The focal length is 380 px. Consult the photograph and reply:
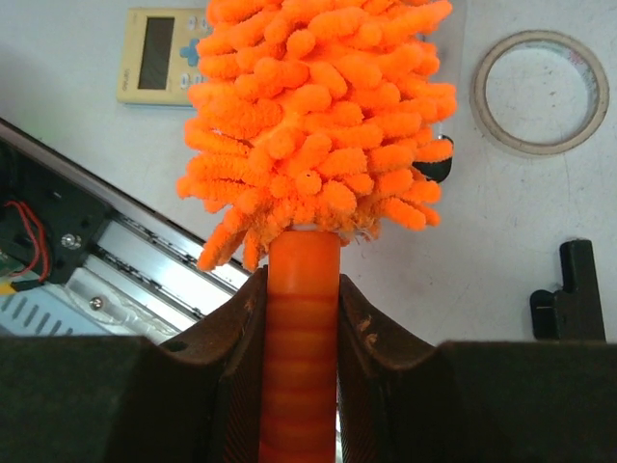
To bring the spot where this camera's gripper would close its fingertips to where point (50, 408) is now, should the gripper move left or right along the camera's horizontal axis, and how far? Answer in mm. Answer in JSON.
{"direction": "left", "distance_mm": 19}

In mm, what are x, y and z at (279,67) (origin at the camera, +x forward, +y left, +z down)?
(111, 8, -49)

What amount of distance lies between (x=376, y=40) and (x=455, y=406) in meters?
0.110

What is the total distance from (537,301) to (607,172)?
0.106 meters

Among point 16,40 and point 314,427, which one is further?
point 16,40

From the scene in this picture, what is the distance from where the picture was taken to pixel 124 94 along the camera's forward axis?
28.7 centimetres

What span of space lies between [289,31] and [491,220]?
0.211 metres

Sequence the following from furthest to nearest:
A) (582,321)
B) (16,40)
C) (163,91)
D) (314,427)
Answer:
(16,40) > (163,91) > (582,321) > (314,427)

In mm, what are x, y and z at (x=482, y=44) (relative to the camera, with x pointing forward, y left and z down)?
(284, -132, -143)

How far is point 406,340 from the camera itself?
0.083 m

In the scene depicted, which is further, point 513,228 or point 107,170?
point 107,170

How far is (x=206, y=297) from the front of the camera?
27.6cm

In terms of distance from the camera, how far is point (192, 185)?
0.122 meters

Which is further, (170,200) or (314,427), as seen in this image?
(170,200)

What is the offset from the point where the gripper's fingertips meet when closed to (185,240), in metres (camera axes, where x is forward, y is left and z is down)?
(0.134, 0.089, -0.014)

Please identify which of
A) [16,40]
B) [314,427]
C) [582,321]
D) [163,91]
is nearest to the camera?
[314,427]

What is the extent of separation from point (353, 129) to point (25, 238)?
0.922 feet

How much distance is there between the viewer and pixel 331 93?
0.115m

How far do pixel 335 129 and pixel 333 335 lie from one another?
0.209 ft

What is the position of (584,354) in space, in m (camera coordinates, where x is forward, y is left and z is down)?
(0.034, -0.025, 0.011)

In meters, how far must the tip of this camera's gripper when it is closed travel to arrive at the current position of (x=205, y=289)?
0.148

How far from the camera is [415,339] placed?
8.4cm

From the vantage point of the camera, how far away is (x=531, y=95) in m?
0.277

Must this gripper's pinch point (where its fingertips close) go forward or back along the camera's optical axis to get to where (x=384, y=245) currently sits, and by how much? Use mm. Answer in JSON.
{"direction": "forward", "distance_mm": 123}

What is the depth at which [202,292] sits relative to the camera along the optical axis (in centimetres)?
27.7

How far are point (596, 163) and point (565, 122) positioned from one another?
36 mm

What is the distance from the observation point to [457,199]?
0.273 m
